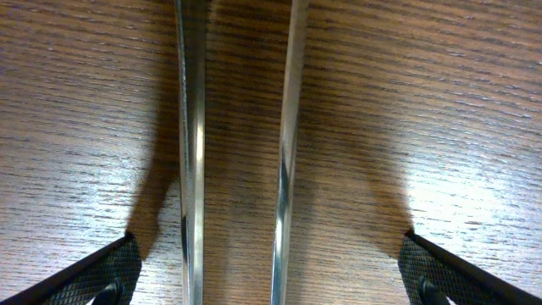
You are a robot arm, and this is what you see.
### depth from camera for the surface at (268,77)
[centimeters] Round it. Reply in plain English.
In this image, the depth of the surface at (268,77) is roughly 7 cm.

### In this picture, how far from the camera is the surface at (196,109) (centimeters)? Round it. Reply in plain English.
Looking through the camera, the surface at (196,109) is about 7 cm away.

### Which is the closer of the two, the surface at (457,71) or the surface at (354,219)? Reply in plain English.
The surface at (457,71) and the surface at (354,219) differ in depth, and the closer of them is the surface at (457,71).

### Distance from the surface at (457,71) to the surface at (142,125) (centimeters)? Round it. Reply in plain English.
The distance from the surface at (142,125) to the surface at (457,71) is 9 cm.

### Work out how far the surface at (102,50) is from the surface at (115,13). [centimeters] Round it. Reply in plain English.
The direct distance between the surface at (102,50) and the surface at (115,13) works out to 1 cm.

### Quick one: depth of the surface at (142,125) (centimeters)? Round it. Reply in plain English.
The picture puts the surface at (142,125) at a depth of 8 cm.

### How far back from the lens is the surface at (115,13) (centimeters)? Round it. Reply in plain English.
From the lens, the surface at (115,13) is about 6 cm away.

### Compute the norm of the vector from the surface at (196,109) to the surface at (354,219). [centimeters] Round it. Reply in plain English.
The surface at (196,109) and the surface at (354,219) are 6 cm apart.

